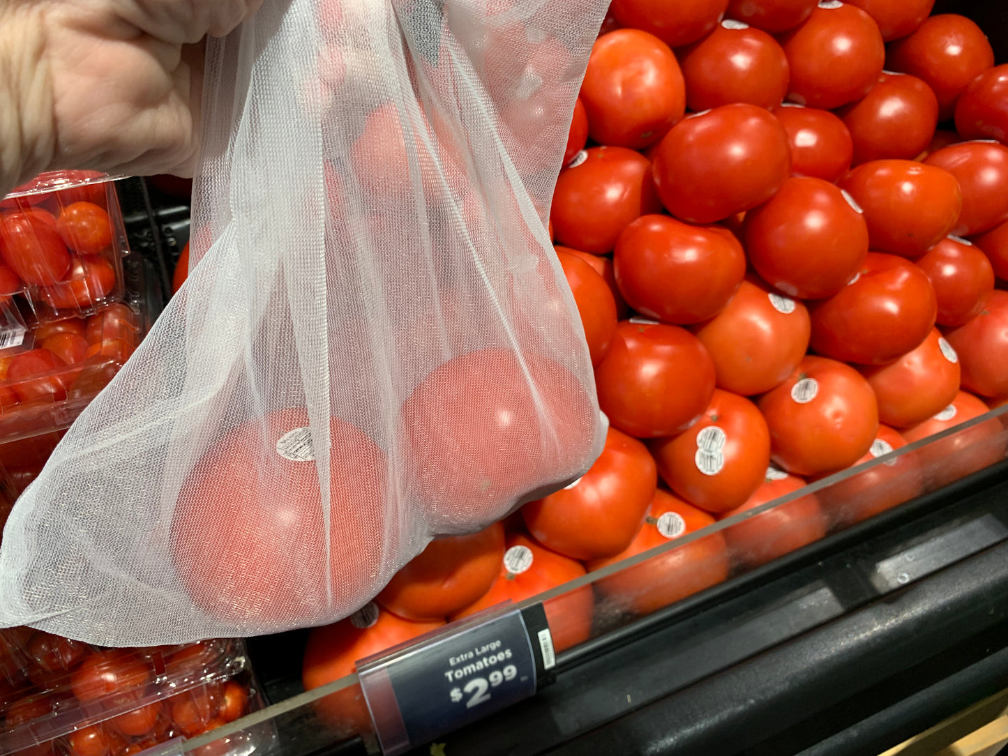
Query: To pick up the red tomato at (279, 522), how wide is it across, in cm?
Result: 8.3 cm.
